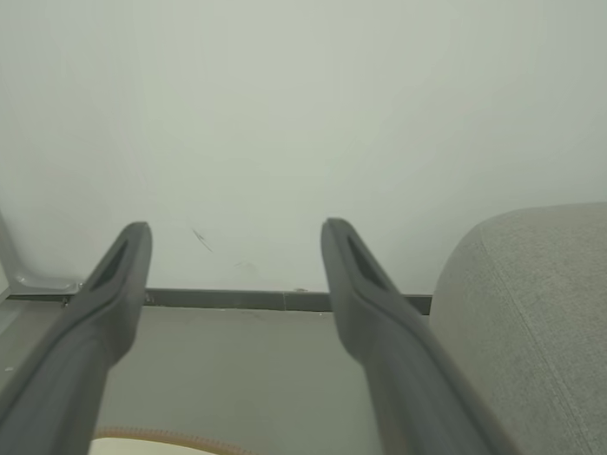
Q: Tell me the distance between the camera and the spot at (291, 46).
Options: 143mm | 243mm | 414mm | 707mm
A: 707mm
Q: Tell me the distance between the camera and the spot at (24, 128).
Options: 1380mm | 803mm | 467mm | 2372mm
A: 803mm
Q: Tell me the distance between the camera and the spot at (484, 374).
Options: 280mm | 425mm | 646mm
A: 425mm
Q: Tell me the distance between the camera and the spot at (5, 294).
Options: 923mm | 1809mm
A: 923mm
